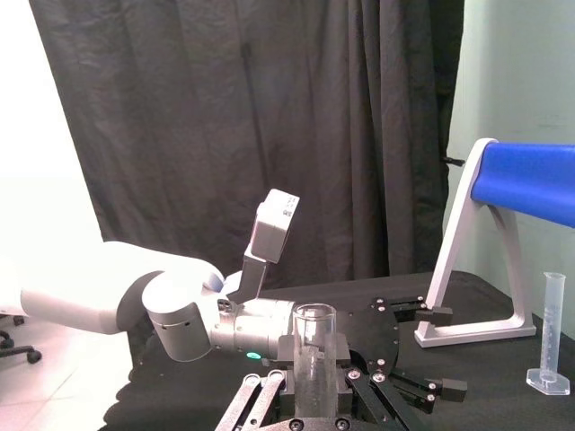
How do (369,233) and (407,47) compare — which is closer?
(407,47)

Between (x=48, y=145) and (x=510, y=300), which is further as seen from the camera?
(x=48, y=145)

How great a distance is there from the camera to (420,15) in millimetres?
762

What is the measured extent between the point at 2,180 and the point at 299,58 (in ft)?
4.425

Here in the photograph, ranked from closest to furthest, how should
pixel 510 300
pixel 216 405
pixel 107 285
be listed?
pixel 107 285 < pixel 216 405 < pixel 510 300

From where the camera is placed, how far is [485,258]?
3.739ft

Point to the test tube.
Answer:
(314,355)

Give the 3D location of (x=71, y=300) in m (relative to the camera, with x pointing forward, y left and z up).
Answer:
(0.365, 0.229, -0.083)

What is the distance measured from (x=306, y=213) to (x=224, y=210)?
29.0 centimetres

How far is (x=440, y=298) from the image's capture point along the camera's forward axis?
1.559 ft

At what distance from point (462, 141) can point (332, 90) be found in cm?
50.9

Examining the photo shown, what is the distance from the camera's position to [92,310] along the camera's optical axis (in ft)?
1.186

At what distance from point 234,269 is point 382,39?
0.870 m

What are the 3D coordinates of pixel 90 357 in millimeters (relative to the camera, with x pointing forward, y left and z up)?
(1725, 988, -674)

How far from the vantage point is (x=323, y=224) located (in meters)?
1.151

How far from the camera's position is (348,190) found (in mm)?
1056

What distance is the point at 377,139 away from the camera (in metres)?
0.915

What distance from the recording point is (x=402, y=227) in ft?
2.745
